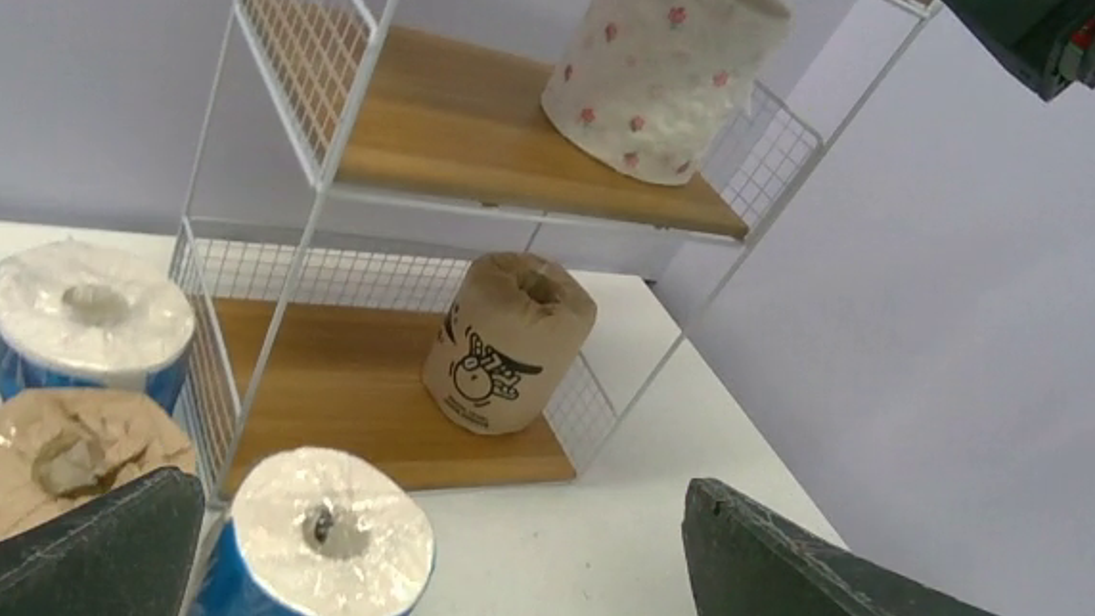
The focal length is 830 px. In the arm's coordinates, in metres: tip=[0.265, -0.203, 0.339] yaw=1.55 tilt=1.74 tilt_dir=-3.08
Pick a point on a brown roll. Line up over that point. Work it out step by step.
Brown roll: at (64, 467)
Where the gripper would land: below the picture
Offset right in the picture ≈ -0.098 m
Offset up in the picture ≈ 0.163 m
Picture right, in the arm's axes = (cos(yaw), sin(yaw)) = (cos(1.55), sin(1.55)) = (0.021, 1.000)
Picture up, in the arm's axes = (-sin(yaw), cos(yaw)) = (-1.000, 0.021)
Move = offset right * picture right + offset up * picture up = -0.098 * (0.021, 1.000) + 0.163 * (-1.000, 0.021) = (-0.165, -0.095) m
Target = tip + move = (0.265, -0.203) + (-0.165, -0.095) = (0.100, -0.298) m
Length of the move = sqrt((-0.165)^2 + (-0.095)^2) = 0.190 m
Lined up already (within 0.02 m)? 0.190 >= 0.02, so no
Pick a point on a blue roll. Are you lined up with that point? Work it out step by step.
Blue roll: at (312, 582)
Where the gripper would land: below the picture
Offset right in the picture ≈ 0.025 m
Offset up in the picture ≈ 0.143 m
Picture right, in the arm's axes = (cos(yaw), sin(yaw)) = (cos(1.55), sin(1.55)) = (0.021, 1.000)
Picture up, in the arm's axes = (-sin(yaw), cos(yaw)) = (-1.000, 0.021)
Move = offset right * picture right + offset up * picture up = 0.025 * (0.021, 1.000) + 0.143 * (-1.000, 0.021) = (-0.142, 0.028) m
Target = tip + move = (0.265, -0.203) + (-0.142, 0.028) = (0.123, -0.175) m
Length of the move = sqrt((-0.142)^2 + 0.028^2) = 0.145 m
Lined up (within 0.02 m)? 0.145 >= 0.02, so no
